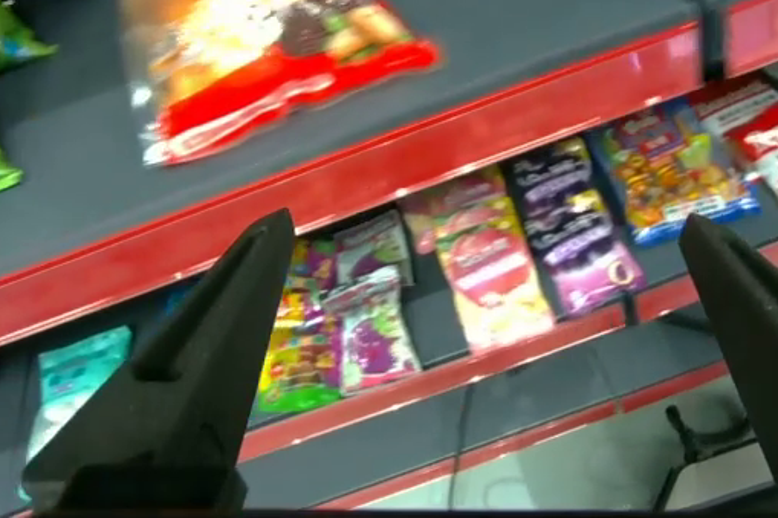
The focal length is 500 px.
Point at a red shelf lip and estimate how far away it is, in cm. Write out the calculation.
Position in the image: (557, 104)
Edges: (319, 159), (341, 218)
Size in pixels = sqrt((341 - 319)**2 + (218 - 159)**2) = 63 px
True size ~ 3.7 cm
Depth = focal length * true size / size in pixels = 500 * 3.7 / 63 = 29.4 cm
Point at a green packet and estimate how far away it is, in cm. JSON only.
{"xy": [0, 43], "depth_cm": 39.2}
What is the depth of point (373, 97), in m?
0.295
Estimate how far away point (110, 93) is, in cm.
36.0
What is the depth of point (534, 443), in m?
0.978
